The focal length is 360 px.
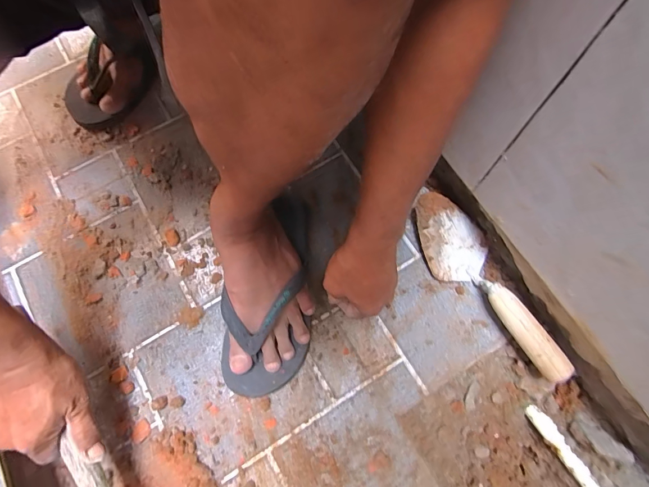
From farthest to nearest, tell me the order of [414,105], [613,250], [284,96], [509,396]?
[509,396], [613,250], [414,105], [284,96]

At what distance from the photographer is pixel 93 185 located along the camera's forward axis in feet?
1.814

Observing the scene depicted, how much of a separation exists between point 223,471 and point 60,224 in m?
0.421

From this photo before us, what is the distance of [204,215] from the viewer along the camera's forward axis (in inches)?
21.07

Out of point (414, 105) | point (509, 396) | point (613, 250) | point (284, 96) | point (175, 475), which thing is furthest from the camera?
point (509, 396)

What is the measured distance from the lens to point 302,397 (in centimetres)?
46.4

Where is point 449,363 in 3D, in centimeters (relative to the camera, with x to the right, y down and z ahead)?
(16.5, 15.8, 47.2)

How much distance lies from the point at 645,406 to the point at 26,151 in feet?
2.890

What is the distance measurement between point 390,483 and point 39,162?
2.262ft

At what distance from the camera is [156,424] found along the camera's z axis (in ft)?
1.500

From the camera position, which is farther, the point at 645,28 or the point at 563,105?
the point at 563,105

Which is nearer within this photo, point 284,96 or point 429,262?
point 284,96

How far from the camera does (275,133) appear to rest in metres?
0.215

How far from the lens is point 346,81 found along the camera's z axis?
0.562ft

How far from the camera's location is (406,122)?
0.274m

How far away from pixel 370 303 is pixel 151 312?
0.306 metres

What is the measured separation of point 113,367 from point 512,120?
0.545 metres

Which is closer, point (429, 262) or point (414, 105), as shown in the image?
point (414, 105)

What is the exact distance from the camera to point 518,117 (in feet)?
1.003

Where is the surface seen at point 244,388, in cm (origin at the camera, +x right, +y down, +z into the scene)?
(-9.8, 17.8, 44.2)

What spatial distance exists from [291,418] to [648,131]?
447mm

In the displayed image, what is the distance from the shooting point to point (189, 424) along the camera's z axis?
45.7cm

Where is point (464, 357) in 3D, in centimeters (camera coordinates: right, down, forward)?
(18.5, 15.1, 47.5)
